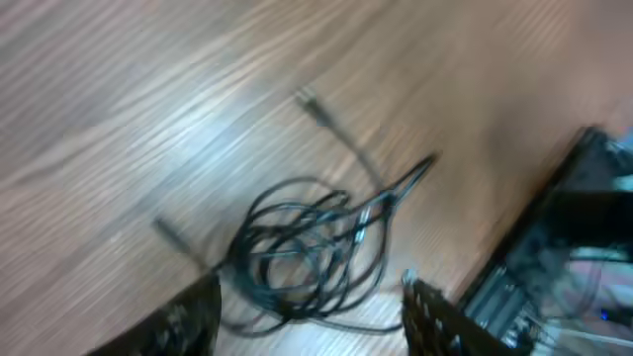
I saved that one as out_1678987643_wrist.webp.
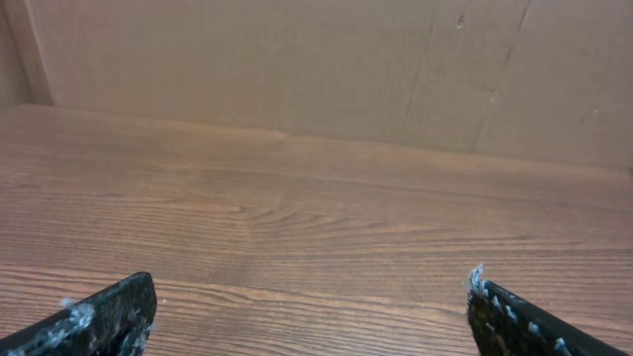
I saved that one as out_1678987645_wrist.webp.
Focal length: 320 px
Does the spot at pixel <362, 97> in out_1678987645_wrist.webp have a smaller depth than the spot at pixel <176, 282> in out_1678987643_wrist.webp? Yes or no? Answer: No
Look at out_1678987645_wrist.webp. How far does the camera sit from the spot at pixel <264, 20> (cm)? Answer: Around 52.8 centimetres
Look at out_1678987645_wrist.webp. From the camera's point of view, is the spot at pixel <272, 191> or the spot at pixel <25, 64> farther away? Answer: The spot at pixel <25, 64>
